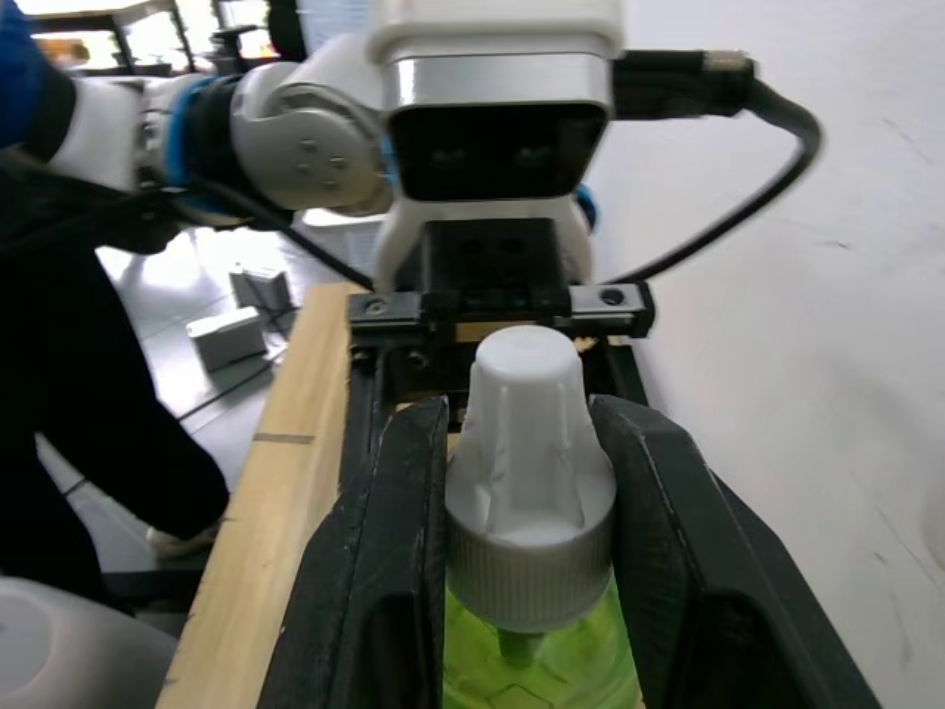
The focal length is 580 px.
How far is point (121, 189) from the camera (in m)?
0.235
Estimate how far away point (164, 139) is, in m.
0.230
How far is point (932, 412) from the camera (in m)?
0.174
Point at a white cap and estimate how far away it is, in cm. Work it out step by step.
Location: (529, 476)
Endpoints: (530, 327), (530, 631)
Size in the image = 631 - 327 = 304 px
Physical size ≈ 4.6 cm
Depth = focal length * physical size / size in the image = 580 * 4.6 / 304 = 8.8 cm
